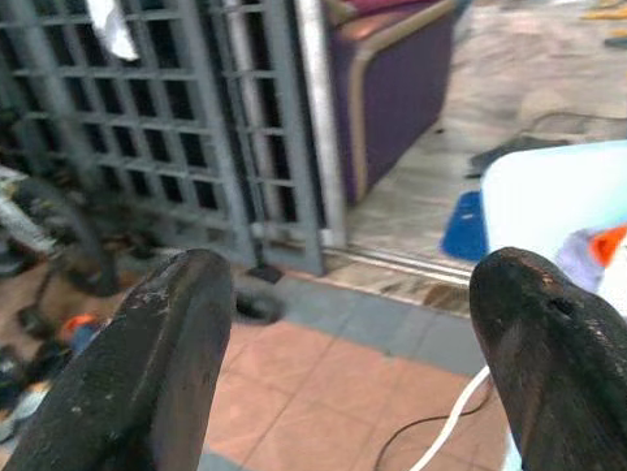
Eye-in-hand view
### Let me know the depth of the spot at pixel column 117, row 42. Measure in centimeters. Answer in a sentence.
From the viewpoint of this photo, the spot at pixel column 117, row 42 is 120 centimeters away.

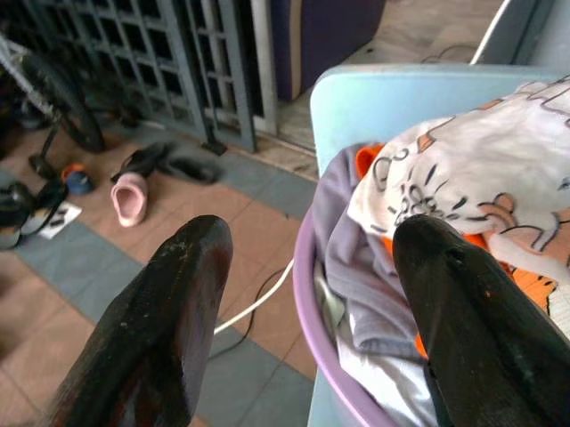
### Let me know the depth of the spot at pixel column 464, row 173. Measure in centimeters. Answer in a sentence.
From the viewpoint of this photo, the spot at pixel column 464, row 173 is 20 centimeters away.

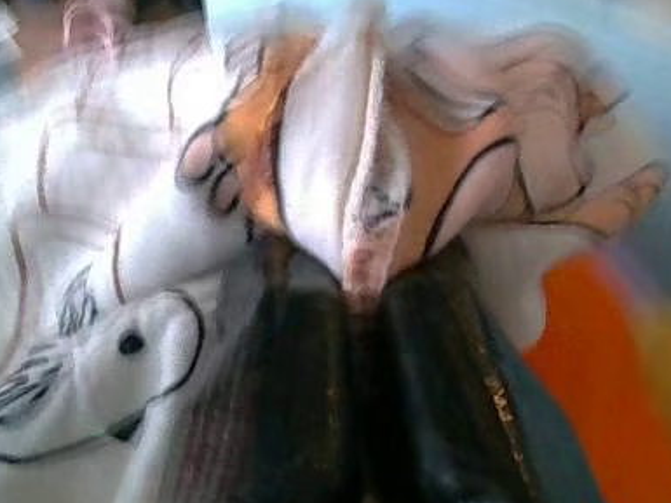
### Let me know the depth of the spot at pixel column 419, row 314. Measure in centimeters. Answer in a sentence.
From the viewpoint of this photo, the spot at pixel column 419, row 314 is 7 centimeters away.

